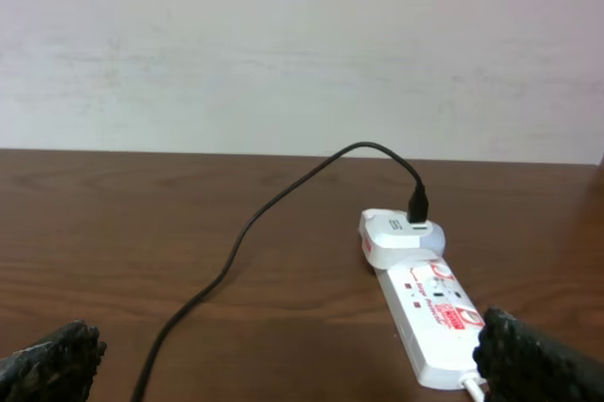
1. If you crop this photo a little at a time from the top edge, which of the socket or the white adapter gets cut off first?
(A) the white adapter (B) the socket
(A)
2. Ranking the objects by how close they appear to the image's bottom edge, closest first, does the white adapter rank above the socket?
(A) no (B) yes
(A)
